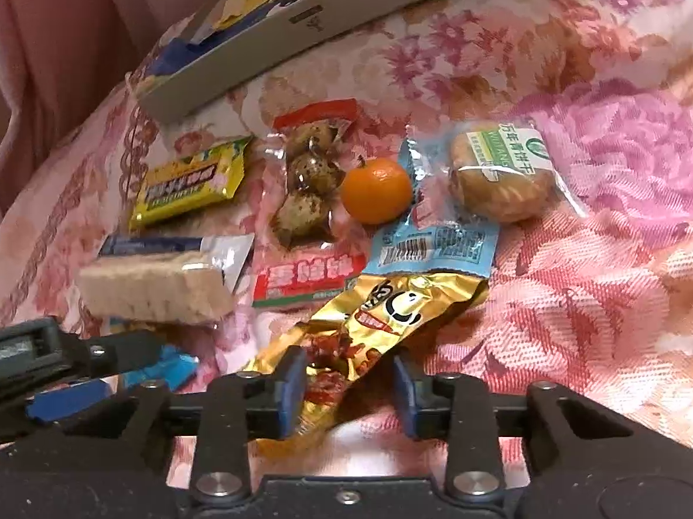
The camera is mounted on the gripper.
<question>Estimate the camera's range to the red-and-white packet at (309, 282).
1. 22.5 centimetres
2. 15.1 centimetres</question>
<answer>1</answer>
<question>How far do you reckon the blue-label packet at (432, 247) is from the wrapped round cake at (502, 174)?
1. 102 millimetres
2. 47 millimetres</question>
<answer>2</answer>
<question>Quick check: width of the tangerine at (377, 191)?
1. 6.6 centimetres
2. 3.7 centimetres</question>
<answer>2</answer>
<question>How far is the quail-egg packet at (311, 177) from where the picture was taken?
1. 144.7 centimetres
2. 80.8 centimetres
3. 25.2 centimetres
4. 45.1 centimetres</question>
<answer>3</answer>
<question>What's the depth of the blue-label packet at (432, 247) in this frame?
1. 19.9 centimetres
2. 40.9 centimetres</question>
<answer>1</answer>
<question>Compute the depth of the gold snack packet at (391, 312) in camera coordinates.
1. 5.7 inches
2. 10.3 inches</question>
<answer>1</answer>
